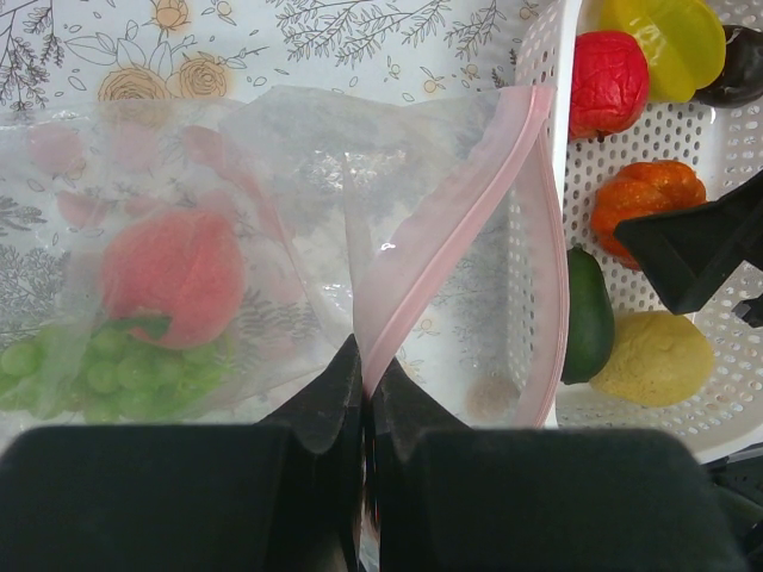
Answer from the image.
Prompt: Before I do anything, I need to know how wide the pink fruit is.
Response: 8.3 cm

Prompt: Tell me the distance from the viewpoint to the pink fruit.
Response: 27.6 cm

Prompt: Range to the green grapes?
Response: 27.9 cm

